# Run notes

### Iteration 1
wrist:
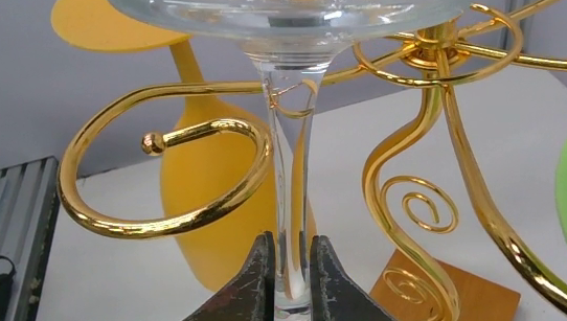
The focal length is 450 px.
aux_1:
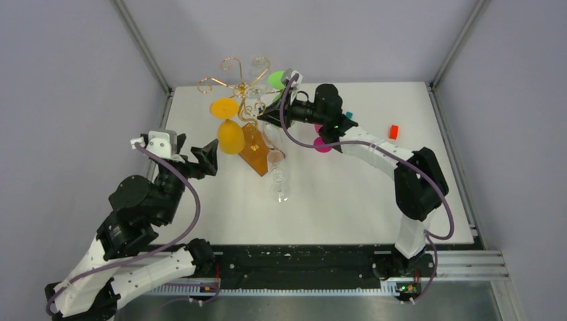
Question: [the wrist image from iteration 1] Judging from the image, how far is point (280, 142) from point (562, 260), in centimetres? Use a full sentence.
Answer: Taking depth into account, point (280, 142) and point (562, 260) are 42.7 centimeters apart.

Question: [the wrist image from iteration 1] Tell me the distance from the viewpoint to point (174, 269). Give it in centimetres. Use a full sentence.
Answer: The camera is separated from point (174, 269) by 50.4 centimeters.


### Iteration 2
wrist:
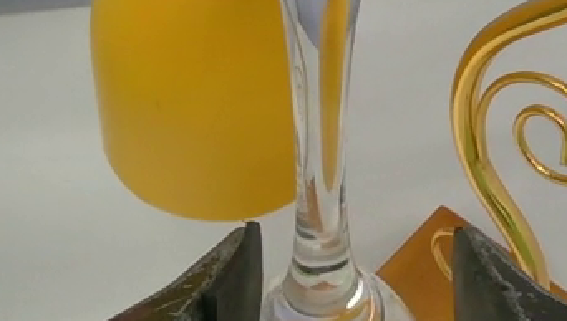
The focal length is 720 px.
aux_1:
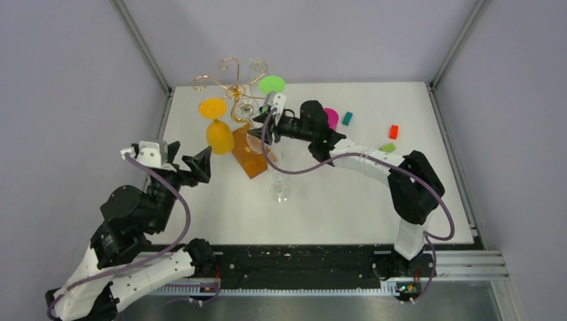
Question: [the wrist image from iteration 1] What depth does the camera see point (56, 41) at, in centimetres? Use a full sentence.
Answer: Measured from the camera, point (56, 41) is 59.0 centimeters away.

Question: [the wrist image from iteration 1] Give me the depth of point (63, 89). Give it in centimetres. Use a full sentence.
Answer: The camera is separated from point (63, 89) by 63.3 centimeters.

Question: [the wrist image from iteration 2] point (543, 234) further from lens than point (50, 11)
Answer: no

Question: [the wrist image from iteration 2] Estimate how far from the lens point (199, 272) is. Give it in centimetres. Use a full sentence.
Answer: The camera is separated from point (199, 272) by 12.1 centimeters.

